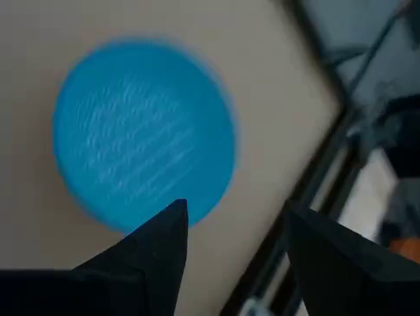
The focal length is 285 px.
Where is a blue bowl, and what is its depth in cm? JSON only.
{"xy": [143, 132], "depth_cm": 17.2}
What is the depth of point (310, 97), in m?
0.354
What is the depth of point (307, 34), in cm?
35.4
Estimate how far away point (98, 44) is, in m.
0.210
